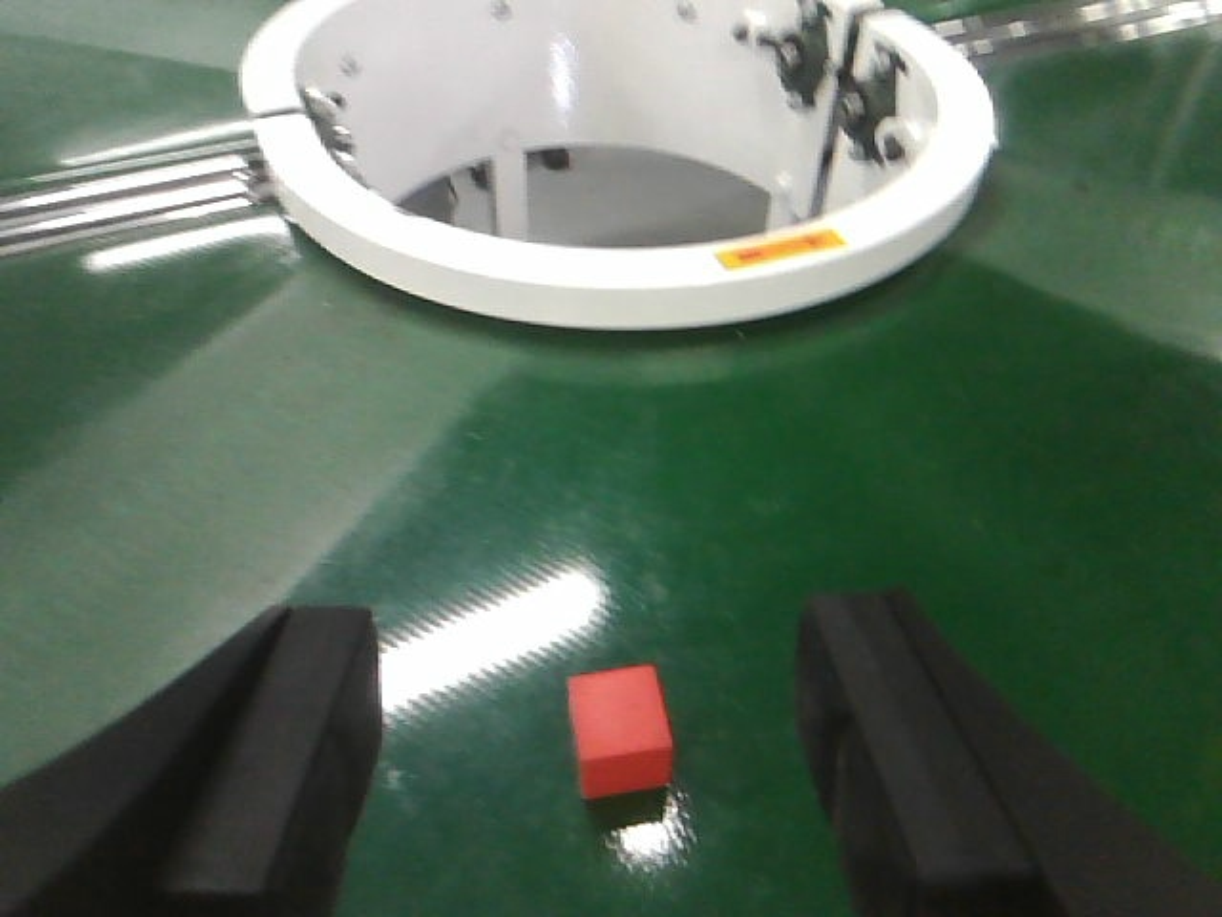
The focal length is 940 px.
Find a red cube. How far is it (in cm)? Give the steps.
Location: (617, 707)
Endpoints: (612, 671), (630, 792)
Apparent size = sqrt((630 - 612)**2 + (792 - 671)**2) = 122 px
Real size ~ 4.7 cm
Depth = focal length * real size / apparent size = 940 * 4.7 / 122 = 36.2 cm
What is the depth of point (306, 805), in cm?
8.8
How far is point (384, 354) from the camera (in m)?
0.575
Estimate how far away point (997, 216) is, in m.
0.679
